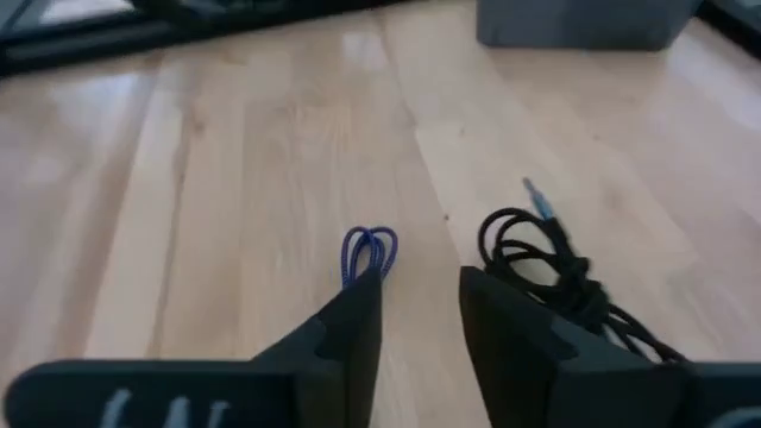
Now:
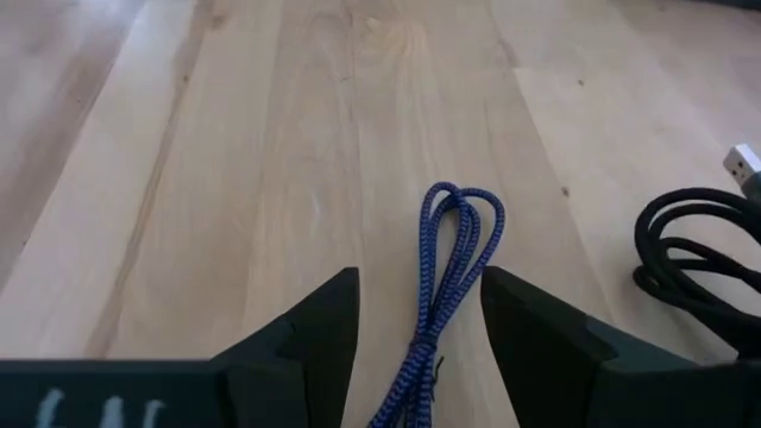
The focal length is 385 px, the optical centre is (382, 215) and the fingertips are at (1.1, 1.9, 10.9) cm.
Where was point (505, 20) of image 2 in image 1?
[411, 91]
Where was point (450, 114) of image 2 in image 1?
[366, 172]
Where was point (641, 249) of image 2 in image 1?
[484, 254]
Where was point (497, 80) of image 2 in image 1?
[402, 139]
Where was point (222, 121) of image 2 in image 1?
[211, 206]
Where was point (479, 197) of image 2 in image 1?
[383, 232]
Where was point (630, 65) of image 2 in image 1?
[501, 111]
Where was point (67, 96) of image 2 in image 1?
[103, 202]
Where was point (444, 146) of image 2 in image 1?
[362, 196]
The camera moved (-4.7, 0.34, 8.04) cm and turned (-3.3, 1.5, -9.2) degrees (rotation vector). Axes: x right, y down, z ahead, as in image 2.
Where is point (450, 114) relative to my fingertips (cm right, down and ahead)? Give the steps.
Match in image 1: (366, 172)
Lens distortion: small
Without the rotation = (366, 172) rotated by (3.3, -1.5, 9.2) degrees = (365, 147)
Parallax in x = 365 - 450 = -85 px
Pixels from centre = 365 - 382 = -17 px
Depth = (focal length · move right - pixels from centre · move ahead) / parallax = (385 · (-4.7) - (-17) · 8.04) / (-85) = (-1809.5 - (-136.68)) / (-85) = -1672.82 / (-85) = 19.7 cm
Right of the camera = (x - centre x) · depth / focal length = (450 - 382) · 19.7 / 385 = 3.5 cm
Down from the camera = (y - centre y) · depth / focal length = (114 - 215) · 19.7 / 385 = -5.2 cm
Offset = (right, down, depth) - fingertips = (3.5, -5.2, 19.7) - (1.1, 1.9, 10.9) = (2.4, -7.1, 8.8) cm
Would the fingertips close on that exact spot? no
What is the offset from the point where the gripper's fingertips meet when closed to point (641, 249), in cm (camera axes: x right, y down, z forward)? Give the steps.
Match in image 1: (484, 254)
Lens distortion: small
Without the rotation = (484, 254) rotated by (3.3, -1.5, 9.2) degrees = (467, 246)
Parallax in x = 467 - 641 = -174 px
Pixels from centre = 467 - 382 = 85 px
Depth = (focal length · move right - pixels from centre · move ahead) / parallax = (385 · (-4.7) - 85 · 8.04) / (-174) = (-1809.5 - 683.4) / (-174) = -2492.9 / (-174) = 14.3 cm
Right of the camera = (x - centre x) · depth / focal length = (641 - 382) · 14.3 / 385 = 9.6 cm
Down from the camera = (y - centre y) · depth / focal length = (249 - 215) · 14.3 / 385 = 1.3 cm
Offset = (right, down, depth) - fingertips = (9.6, 1.3, 14.3) - (1.1, 1.9, 10.9) = (8.5, -0.6, 3.4) cm
Would the fingertips close on that exact spot? no
